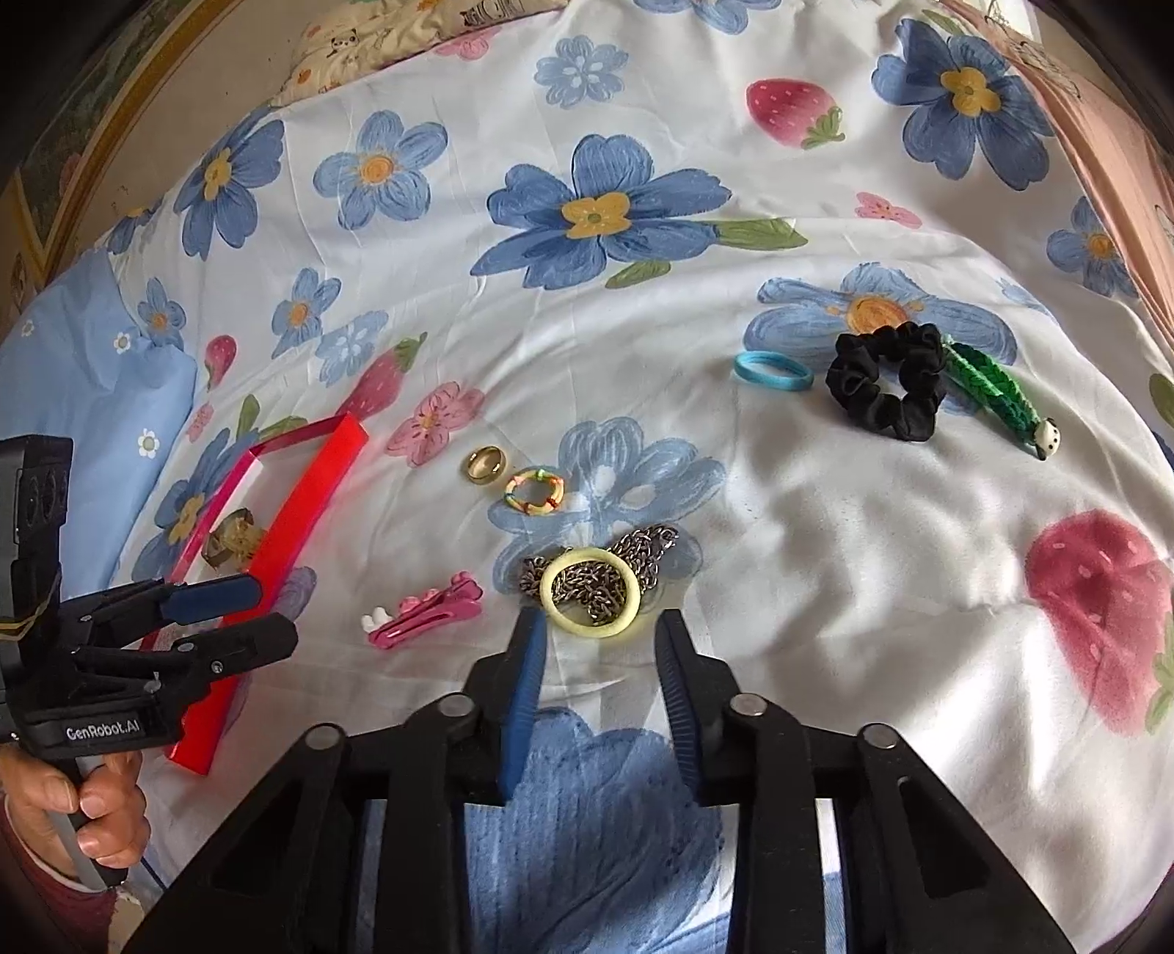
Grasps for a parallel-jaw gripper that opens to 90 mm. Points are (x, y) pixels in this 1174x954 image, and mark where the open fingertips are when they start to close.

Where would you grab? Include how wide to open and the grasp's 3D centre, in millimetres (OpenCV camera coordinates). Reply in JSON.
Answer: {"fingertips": [[351, 642], [504, 579]], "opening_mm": 87, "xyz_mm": [-79, 52, 189]}

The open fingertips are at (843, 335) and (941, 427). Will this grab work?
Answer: No

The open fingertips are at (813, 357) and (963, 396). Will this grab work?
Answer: Yes

